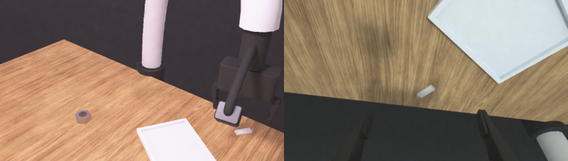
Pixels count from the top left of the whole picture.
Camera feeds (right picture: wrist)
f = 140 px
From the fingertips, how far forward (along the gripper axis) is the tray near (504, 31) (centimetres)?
That'd be 11.9 centimetres.
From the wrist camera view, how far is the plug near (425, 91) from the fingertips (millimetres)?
The plug near (425, 91) is 157 millimetres away.
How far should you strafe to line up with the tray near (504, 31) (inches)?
4.3 inches to the right.
